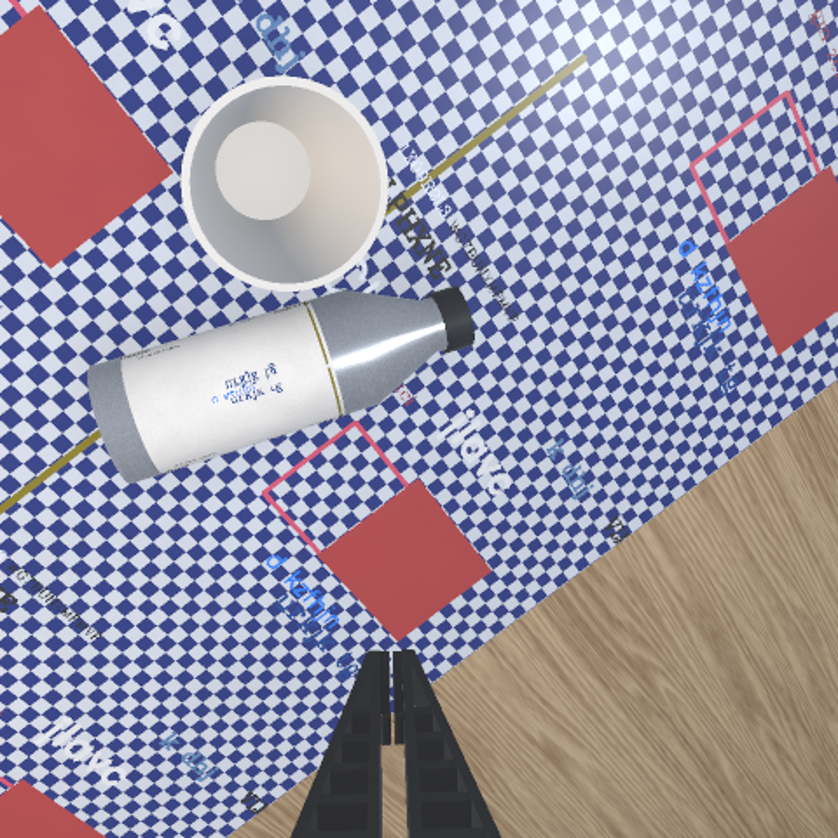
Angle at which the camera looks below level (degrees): 64
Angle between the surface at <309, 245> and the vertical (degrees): 6
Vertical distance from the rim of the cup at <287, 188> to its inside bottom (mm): 98
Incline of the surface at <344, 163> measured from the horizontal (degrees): 83
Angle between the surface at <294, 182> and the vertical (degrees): 90
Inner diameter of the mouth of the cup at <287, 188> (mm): 66
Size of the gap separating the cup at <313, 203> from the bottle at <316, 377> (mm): 27
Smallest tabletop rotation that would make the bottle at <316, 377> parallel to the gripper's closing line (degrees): 13
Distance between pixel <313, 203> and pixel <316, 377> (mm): 82
